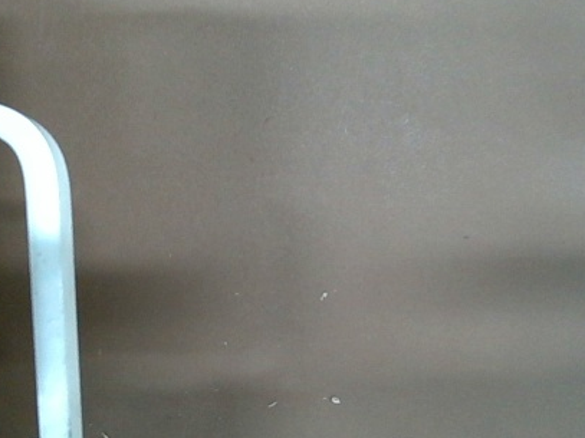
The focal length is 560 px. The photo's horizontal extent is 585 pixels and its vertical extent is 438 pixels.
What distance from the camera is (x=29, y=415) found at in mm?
270

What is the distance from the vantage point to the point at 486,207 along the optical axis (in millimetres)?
284

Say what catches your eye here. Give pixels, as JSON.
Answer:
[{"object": "handle bar", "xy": [53, 345]}]

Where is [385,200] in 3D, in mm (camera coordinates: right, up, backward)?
(46, 9, -281)

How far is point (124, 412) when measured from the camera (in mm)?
274

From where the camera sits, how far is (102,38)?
0.269m

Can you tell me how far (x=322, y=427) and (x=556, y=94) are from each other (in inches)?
7.99

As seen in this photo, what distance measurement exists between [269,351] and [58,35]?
0.186 meters

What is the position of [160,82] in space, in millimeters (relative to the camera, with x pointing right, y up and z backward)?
(-64, 66, -272)

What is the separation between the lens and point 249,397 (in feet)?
0.914

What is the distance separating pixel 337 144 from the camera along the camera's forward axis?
0.278 meters

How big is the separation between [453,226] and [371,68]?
0.287 ft

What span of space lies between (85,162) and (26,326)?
0.088 meters

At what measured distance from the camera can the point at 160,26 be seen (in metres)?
0.271

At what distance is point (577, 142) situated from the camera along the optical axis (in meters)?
0.286
